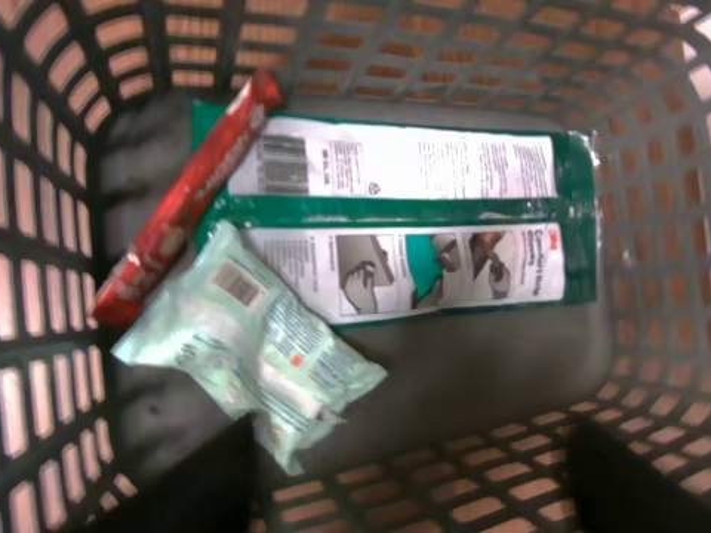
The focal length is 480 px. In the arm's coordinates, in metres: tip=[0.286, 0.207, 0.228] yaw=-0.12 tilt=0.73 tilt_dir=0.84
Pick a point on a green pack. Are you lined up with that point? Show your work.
Green pack: at (411, 221)
Spot straight below the gripper: (249, 363)
Offset right in the picture ≈ 0.102 m
Offset up in the picture ≈ 0.093 m
Picture right, in the arm's axes = (cos(yaw), sin(yaw)) = (cos(-0.12), sin(-0.12)) = (0.993, -0.120)
Picture up, in the arm's axes = (-sin(yaw), cos(yaw)) = (0.120, 0.993)
Move = offset right × picture right + offset up × picture up = 0.102 × (0.993, -0.120) + 0.093 × (0.120, 0.993) = (0.112, 0.080) m
Goal = tip + move = (0.286, 0.207) + (0.112, 0.080) = (0.398, 0.287) m
Distance to move = √(0.112² + 0.080²) = 0.138 m
Lined up (within 0.02 m)? 0.138 ≥ 0.02, so no
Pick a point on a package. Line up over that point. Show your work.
Package: at (225, 327)
Spot straight below the gripper: (249, 363)
Offset right in the picture ≈ -0.013 m
Offset up in the picture ≈ 0.020 m
Picture right, in the arm's axes = (cos(yaw), sin(yaw)) = (cos(-0.12), sin(-0.12)) = (0.993, -0.120)
Picture up, in the arm's axes = (-sin(yaw), cos(yaw)) = (0.120, 0.993)
Move = offset right × picture right + offset up × picture up = -0.013 × (0.993, -0.120) + 0.020 × (0.120, 0.993) = (-0.011, 0.021) m
Goal = tip + move = (0.286, 0.207) + (-0.011, 0.021) = (0.275, 0.228) m
Distance to move = √((-0.011)² + 0.021²) = 0.024 m
Lined up before moving (within 0.02 m)? 0.024 ≥ 0.02, so no
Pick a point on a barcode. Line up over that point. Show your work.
Barcode: at (282, 150)
Spot straight below the gripper: (249, 363)
Offset right in the picture ≈ 0.014 m
Offset up in the picture ≈ 0.128 m
Picture right, in the arm's axes = (cos(yaw), sin(yaw)) = (cos(-0.12), sin(-0.12)) = (0.993, -0.120)
Picture up, in the arm's axes = (-sin(yaw), cos(yaw)) = (0.120, 0.993)
Move = offset right × picture right + offset up × picture up = 0.014 × (0.993, -0.120) + 0.128 × (0.120, 0.993) = (0.029, 0.125) m
Goal = tip + move = (0.286, 0.207) + (0.029, 0.125) = (0.315, 0.332) m
Distance to move = √(0.029² + 0.125²) = 0.128 m
Lined up before moving (within 0.02 m)? 0.128 ≥ 0.02, so no
